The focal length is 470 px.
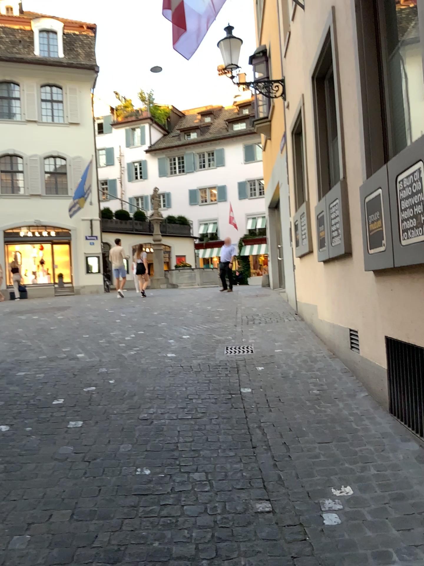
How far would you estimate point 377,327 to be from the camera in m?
3.69

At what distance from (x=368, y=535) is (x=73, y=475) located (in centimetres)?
167

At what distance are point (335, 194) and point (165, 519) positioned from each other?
3.54 metres

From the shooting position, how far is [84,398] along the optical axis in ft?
13.6

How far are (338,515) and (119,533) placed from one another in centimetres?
107

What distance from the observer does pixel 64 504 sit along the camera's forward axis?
2.51 m

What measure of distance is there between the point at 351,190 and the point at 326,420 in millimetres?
1941

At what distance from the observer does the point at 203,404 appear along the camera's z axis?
4008mm

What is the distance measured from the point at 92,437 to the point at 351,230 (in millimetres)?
2744

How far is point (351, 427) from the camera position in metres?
3.38

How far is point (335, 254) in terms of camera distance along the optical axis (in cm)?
488

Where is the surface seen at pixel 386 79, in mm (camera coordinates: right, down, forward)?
(1388, -1559, 3738)

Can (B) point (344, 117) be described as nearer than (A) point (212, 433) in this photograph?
No

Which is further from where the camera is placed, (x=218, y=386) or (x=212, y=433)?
(x=218, y=386)

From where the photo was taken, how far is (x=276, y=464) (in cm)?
289

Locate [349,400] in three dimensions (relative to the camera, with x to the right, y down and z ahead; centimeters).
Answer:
(114, 102, 392)

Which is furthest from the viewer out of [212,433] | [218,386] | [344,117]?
[218,386]

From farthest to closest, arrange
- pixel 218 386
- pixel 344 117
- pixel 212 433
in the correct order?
pixel 218 386
pixel 344 117
pixel 212 433

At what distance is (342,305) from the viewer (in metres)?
4.86

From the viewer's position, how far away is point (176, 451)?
312 cm

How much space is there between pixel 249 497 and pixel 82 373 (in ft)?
9.30

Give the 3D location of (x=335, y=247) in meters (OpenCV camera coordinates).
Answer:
(1.28, -0.30, 4.86)
